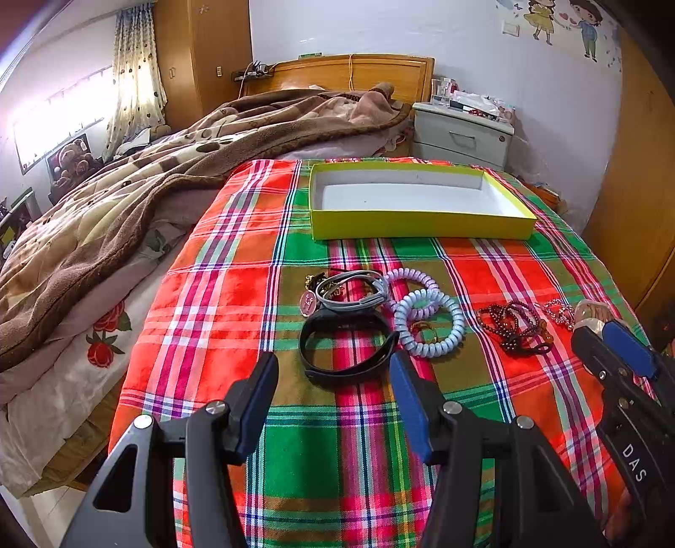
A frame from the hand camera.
**560 millimeters — is the spot at (406, 205) closer than that to the camera?**
Yep

**1900 millimeters — is the spot at (225, 116) closer than that to the camera?**
Yep

**300 millimeters — is the spot at (137, 186) closer than that to the camera?**
Nope

**100 millimeters — is the spot at (161, 318) closer than that to the camera?**
Nope

**100 millimeters — is the spot at (346, 255) closer than that to the camera?**
Nope

